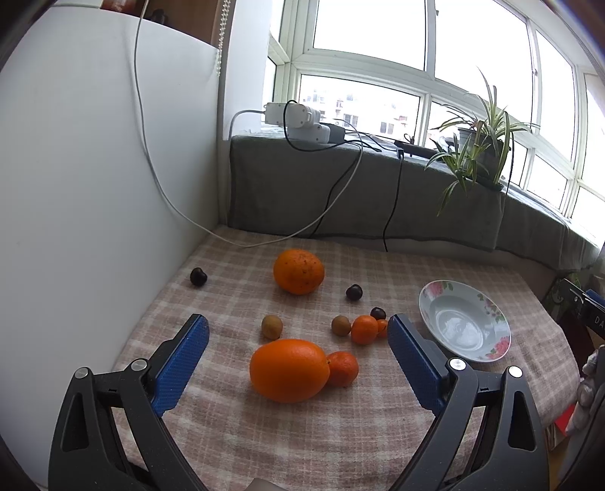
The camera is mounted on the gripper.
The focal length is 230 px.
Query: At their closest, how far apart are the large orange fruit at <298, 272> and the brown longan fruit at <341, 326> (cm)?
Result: 5.5 cm
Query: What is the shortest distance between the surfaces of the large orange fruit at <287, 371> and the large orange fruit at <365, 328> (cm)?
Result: 7.5 cm
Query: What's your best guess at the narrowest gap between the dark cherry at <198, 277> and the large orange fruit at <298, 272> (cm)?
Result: 10.6 cm
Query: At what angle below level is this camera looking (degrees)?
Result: 30 degrees
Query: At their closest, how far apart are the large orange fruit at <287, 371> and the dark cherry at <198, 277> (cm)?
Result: 17.6 cm
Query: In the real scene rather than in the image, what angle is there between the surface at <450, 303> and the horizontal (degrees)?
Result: 25 degrees
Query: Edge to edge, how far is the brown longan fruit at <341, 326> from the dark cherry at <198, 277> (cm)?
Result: 19.5 cm
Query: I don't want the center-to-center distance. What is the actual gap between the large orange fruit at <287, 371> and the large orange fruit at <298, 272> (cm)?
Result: 12.1 cm
